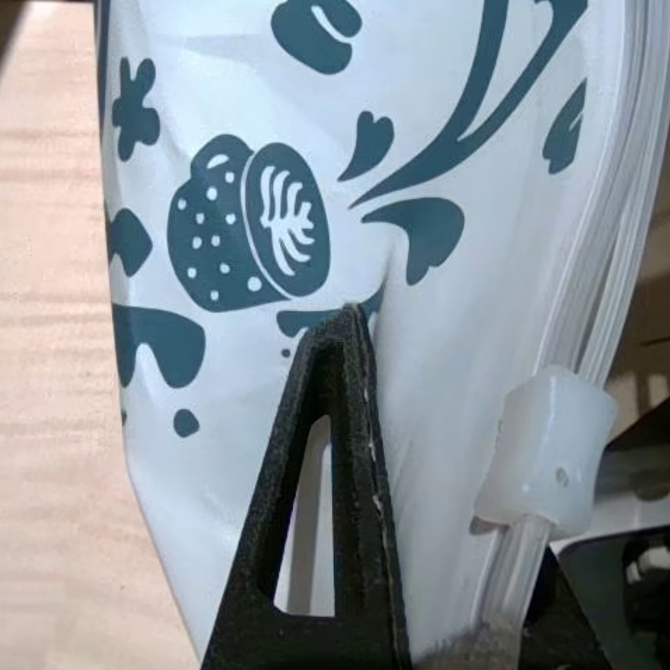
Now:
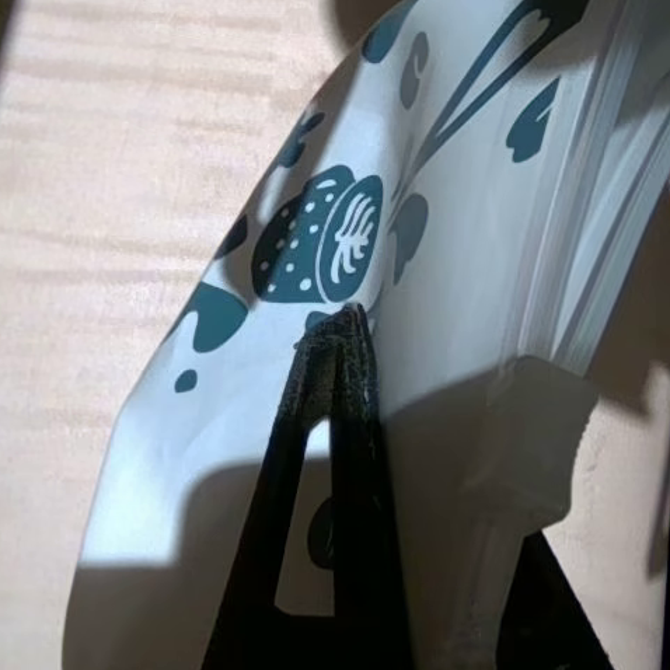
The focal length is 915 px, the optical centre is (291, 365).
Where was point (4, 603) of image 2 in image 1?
out of view
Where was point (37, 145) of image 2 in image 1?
out of view
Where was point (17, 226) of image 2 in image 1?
out of view
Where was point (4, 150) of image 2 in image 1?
out of view
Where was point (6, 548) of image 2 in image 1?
out of view
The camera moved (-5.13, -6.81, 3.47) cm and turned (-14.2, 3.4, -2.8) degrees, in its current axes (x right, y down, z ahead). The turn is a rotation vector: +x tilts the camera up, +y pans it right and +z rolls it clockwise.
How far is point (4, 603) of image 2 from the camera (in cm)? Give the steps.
In image 1: out of view, so can't triangulate
Depth ≈ 22.5 cm
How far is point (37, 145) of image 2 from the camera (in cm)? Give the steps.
In image 1: out of view, so can't triangulate
Depth ≈ 25.6 cm
